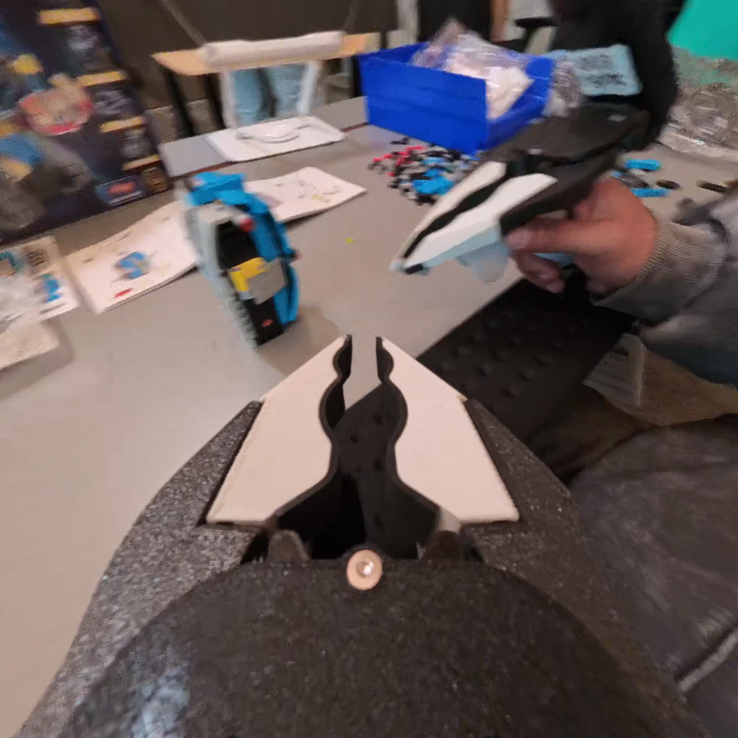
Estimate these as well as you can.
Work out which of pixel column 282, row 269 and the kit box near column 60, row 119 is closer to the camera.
Pixel column 282, row 269
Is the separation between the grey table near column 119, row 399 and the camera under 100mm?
No
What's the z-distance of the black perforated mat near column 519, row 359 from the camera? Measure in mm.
Approx. 244mm
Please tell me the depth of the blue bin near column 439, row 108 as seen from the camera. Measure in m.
Approx. 0.525m
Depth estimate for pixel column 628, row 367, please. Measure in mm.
Approx. 1005mm
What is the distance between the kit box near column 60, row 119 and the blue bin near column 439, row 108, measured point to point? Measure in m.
Approx. 0.523m
